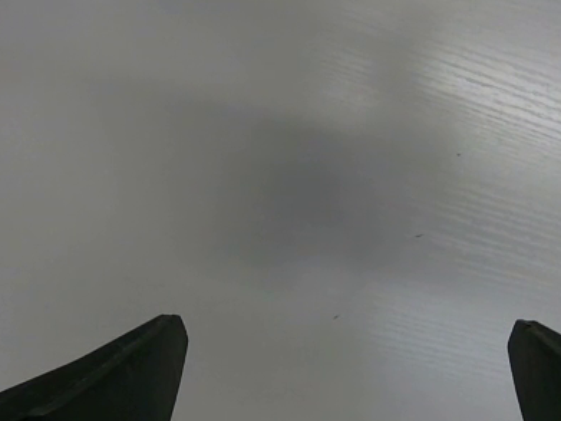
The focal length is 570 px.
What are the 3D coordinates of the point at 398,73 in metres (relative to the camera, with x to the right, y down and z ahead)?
(0.060, -0.069, 0.284)

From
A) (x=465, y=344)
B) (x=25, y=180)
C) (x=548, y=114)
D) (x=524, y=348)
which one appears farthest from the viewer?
(x=25, y=180)

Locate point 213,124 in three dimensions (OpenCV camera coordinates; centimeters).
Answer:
(-3.5, -4.5, 31.0)

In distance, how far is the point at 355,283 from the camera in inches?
12.44

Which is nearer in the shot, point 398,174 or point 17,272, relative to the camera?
point 398,174

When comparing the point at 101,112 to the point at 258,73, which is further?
the point at 101,112

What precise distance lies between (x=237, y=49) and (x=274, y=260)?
11.4cm

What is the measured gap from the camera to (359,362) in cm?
32.7

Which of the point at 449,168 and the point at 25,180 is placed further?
the point at 25,180

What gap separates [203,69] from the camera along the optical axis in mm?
304

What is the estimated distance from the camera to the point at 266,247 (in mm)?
321

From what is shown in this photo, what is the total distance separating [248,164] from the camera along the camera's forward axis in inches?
12.26

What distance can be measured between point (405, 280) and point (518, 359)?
0.583 feet

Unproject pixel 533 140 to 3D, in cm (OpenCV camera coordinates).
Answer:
(12.9, -3.6, 27.8)

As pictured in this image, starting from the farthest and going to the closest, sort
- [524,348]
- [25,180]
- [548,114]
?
1. [25,180]
2. [548,114]
3. [524,348]

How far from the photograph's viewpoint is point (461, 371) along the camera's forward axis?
316mm

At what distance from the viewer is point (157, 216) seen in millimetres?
330

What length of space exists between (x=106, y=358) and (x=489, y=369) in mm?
261

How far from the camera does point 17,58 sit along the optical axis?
32.3 cm

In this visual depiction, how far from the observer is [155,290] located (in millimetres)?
341

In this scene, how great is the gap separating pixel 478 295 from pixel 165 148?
0.623 feet

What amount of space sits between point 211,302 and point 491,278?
0.530ft
